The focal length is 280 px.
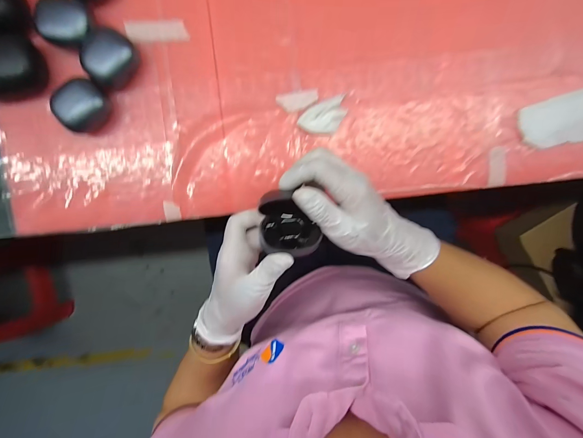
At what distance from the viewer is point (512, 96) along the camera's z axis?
324 millimetres

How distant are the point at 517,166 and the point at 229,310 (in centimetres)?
36.4

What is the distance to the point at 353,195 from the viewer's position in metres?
0.238

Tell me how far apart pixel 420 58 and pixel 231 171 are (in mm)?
252

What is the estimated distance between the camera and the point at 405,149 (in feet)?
1.094

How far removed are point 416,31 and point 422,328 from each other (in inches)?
12.45

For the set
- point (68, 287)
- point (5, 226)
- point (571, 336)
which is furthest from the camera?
point (68, 287)

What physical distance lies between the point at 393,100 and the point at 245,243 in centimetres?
23.4

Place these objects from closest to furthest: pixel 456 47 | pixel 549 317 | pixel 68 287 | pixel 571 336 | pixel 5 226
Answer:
pixel 571 336
pixel 549 317
pixel 456 47
pixel 5 226
pixel 68 287

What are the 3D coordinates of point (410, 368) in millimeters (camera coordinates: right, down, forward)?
(99, 125, 237)

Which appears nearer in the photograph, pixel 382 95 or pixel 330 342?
pixel 330 342

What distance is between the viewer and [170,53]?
0.321 meters

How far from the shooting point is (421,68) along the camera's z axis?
0.323m

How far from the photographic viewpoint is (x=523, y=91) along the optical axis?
324 mm

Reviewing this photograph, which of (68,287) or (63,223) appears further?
(68,287)

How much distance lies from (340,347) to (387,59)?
12.39 inches

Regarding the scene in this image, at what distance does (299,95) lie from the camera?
328 mm

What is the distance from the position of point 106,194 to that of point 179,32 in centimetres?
20.5

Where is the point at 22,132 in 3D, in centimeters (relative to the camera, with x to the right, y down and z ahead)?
(-31.0, -10.0, 32.8)

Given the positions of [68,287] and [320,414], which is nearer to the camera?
[320,414]

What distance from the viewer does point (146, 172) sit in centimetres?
33.8

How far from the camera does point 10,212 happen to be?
34.8cm

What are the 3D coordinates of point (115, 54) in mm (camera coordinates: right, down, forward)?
(-188, -175, 302)
